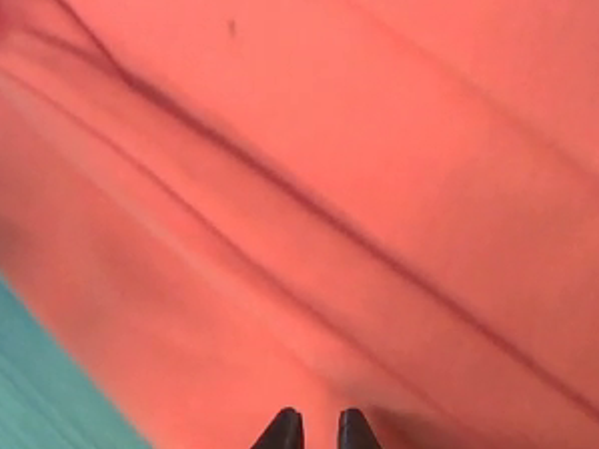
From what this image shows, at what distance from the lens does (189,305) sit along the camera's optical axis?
193 mm

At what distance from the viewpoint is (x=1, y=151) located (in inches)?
9.41

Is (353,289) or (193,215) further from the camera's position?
(193,215)

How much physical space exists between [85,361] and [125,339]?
19 mm

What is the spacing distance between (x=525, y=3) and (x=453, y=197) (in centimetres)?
3.6

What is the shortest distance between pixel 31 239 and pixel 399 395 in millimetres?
131

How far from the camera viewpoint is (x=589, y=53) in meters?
0.13

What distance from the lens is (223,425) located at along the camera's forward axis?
0.18 m

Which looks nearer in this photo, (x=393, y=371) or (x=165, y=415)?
(x=393, y=371)

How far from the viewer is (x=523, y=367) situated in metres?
0.14

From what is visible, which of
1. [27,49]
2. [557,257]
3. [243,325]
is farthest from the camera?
[27,49]

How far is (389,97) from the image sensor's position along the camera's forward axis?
0.522 feet

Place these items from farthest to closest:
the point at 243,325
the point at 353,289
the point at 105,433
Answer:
the point at 105,433 > the point at 243,325 > the point at 353,289

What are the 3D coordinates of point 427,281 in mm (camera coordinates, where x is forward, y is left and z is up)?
(153, -25, -11)

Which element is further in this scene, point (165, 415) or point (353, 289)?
point (165, 415)

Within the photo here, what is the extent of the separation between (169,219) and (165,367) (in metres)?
0.04

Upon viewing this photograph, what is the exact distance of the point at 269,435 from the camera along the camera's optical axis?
0.418 ft

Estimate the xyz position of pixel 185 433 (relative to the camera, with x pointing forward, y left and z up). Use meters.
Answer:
(0.192, 0.028, -0.052)

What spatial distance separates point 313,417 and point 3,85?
0.13 meters

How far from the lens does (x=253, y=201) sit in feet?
0.58

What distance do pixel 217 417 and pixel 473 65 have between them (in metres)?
0.10

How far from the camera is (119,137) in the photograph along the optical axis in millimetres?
197

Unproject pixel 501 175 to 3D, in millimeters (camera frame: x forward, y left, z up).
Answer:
(143, -37, 9)
